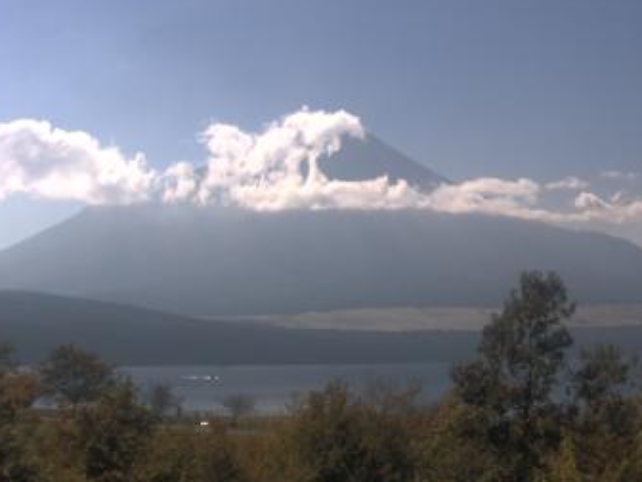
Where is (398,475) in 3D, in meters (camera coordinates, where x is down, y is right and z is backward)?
(6.14, 2.03, -25.86)

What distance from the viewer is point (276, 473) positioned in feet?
90.8

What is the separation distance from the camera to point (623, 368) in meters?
27.0

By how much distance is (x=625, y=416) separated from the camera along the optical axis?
89.2 ft

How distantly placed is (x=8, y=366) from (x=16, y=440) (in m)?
16.3

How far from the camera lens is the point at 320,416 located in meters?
28.0

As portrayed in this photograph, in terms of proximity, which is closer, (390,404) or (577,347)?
(577,347)

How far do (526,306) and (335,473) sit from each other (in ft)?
22.0

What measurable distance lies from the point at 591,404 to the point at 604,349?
1617 millimetres

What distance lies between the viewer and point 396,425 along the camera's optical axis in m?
32.3

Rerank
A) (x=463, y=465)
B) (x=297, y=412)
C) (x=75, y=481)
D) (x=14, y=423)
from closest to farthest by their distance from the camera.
(x=75, y=481) → (x=14, y=423) → (x=463, y=465) → (x=297, y=412)

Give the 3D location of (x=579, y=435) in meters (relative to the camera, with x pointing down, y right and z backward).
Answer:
(5.08, 6.79, -25.83)

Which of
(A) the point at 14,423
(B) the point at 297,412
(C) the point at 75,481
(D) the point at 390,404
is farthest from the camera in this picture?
(D) the point at 390,404

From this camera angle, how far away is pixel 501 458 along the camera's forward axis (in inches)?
1006

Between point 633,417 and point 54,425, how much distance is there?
16.9m

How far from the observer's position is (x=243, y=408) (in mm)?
69789

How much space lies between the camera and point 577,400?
2708 cm

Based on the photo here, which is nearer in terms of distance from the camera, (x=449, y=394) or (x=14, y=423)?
(x=14, y=423)

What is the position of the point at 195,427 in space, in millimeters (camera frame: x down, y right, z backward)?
(5433, -3656, -28652)

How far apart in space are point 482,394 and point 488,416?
66 centimetres

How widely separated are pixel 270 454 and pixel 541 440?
858cm

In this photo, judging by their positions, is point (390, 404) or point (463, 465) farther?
point (390, 404)

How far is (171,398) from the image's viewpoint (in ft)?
224
